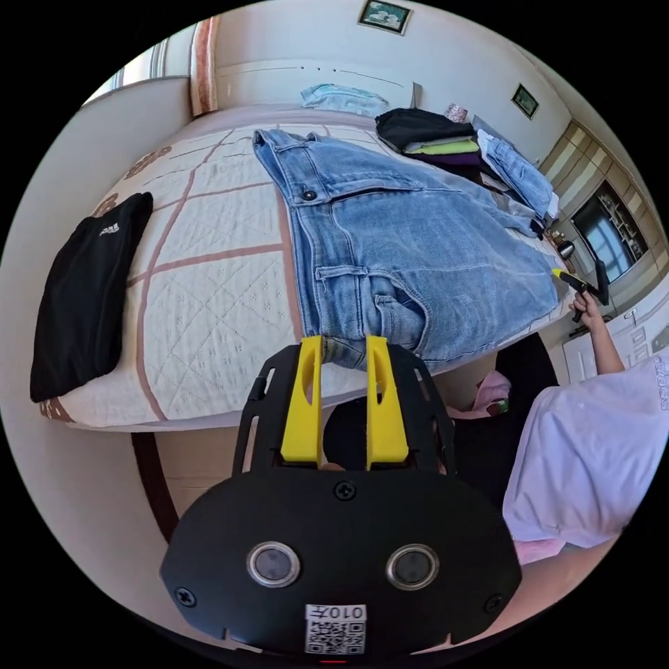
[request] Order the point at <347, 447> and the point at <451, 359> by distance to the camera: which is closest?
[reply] The point at <451, 359>.
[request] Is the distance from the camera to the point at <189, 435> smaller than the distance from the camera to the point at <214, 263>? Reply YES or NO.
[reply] NO.
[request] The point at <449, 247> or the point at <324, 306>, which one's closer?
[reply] The point at <324, 306>.
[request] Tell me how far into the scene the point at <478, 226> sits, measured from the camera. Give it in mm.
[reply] 267 mm.
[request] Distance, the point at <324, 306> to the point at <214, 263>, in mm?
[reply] 154 mm.
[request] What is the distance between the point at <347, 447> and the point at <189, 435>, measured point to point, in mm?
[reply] 754 mm.
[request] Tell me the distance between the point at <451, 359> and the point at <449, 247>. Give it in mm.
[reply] 170 mm.
